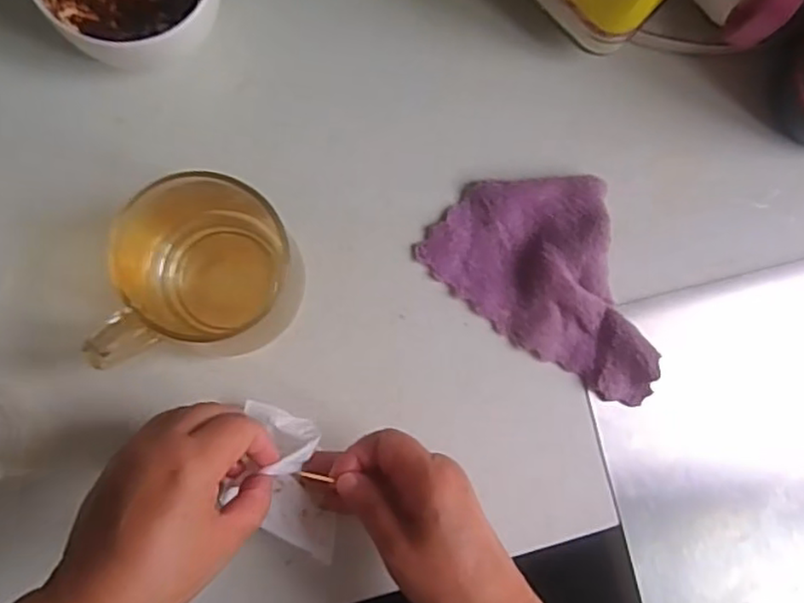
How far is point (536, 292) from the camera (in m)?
0.43
